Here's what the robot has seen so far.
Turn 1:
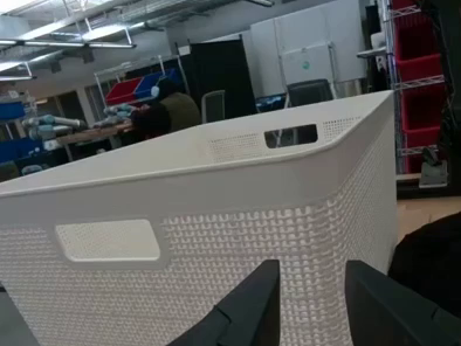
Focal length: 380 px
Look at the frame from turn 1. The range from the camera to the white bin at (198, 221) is 17.2 centimetres.
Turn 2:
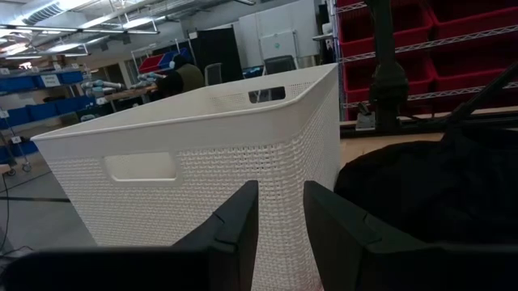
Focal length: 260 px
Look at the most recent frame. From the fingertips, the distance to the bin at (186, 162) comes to 9.5 centimetres.
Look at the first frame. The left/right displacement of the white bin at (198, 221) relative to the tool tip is 4.9 centimetres left.
